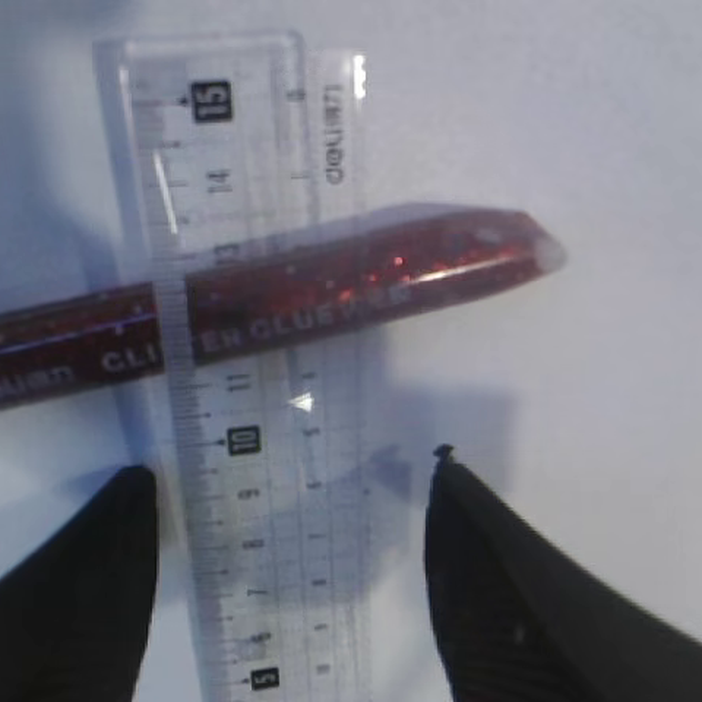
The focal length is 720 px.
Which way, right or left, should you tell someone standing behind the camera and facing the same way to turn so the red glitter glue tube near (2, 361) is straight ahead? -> left
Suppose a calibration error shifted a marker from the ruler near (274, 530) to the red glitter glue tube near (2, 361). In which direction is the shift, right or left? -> left
